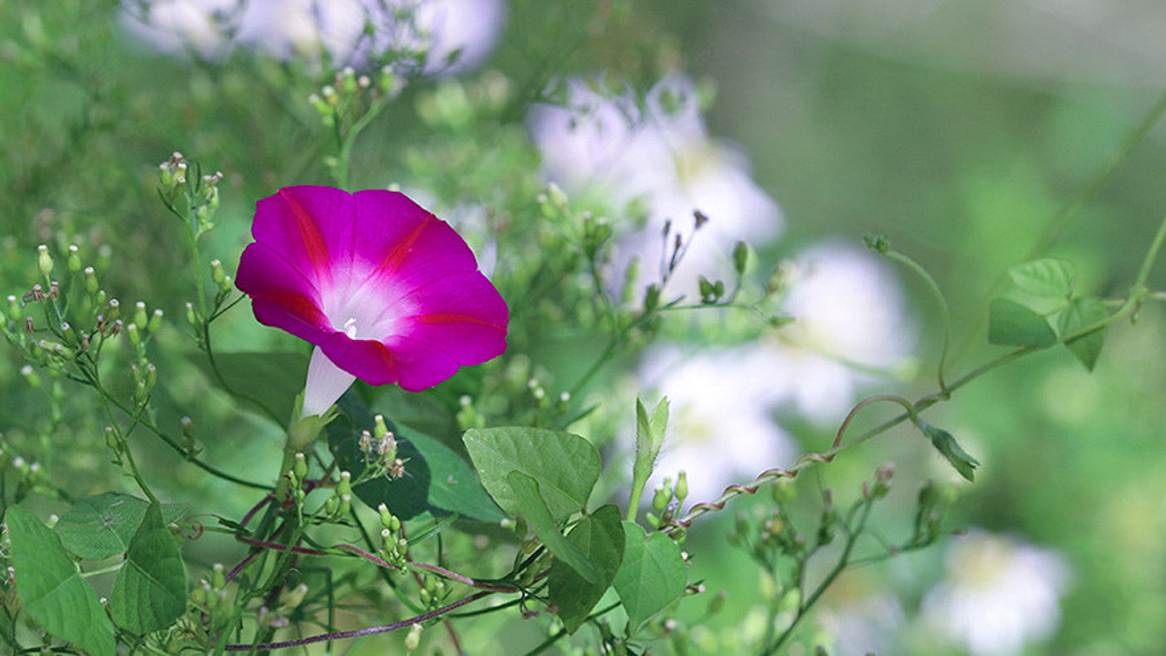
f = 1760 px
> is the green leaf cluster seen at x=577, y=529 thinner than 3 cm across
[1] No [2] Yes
[1]
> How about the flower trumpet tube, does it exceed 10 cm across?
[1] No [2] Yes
[1]
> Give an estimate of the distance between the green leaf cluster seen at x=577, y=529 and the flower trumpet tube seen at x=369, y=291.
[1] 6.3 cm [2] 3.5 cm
[1]
